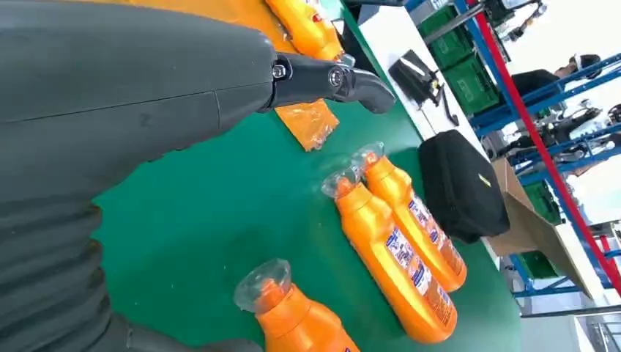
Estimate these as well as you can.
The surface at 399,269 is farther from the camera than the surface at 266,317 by 0.153 m.
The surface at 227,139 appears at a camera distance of 0.395 m.
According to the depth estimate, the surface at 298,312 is 0.302 m from the camera.
